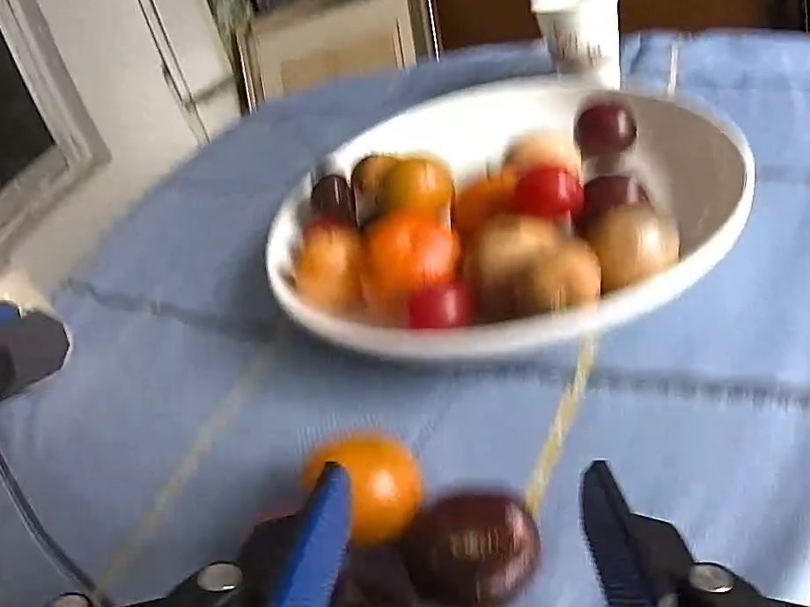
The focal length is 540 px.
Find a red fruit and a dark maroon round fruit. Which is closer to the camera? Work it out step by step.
Red fruit: pixel (550, 191), depth: about 21.1 cm
Dark maroon round fruit: pixel (472, 549), depth: about 15.0 cm
Depths: 15.0 < 21.1
Closer: dark maroon round fruit
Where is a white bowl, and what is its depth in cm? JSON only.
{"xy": [692, 159], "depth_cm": 27.1}
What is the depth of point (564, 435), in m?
0.193
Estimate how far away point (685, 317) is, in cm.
21.8
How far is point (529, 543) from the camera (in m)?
0.152
